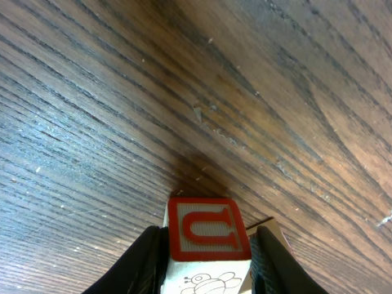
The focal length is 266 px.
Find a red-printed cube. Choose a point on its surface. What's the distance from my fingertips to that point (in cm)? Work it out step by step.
Where the fingertips would meet: pixel (197, 241), depth: about 9.5 cm
Red-printed cube: pixel (207, 233), depth: about 9.3 cm
Ahead = object depth - fingertip depth = 9.3 - 9.5 = -0.2 cm
Right of the fingertips: about 0.4 cm
Down from the fingertips: about -0.4 cm
Total distance = sqrt(ahead^2 + right^2 + down^2) = sqrt((-0.2)^2 + 0.4^2 + (-0.4)^2) = 0.6 cm
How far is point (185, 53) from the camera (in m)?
0.079
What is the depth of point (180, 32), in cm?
7.6
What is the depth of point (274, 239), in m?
0.081
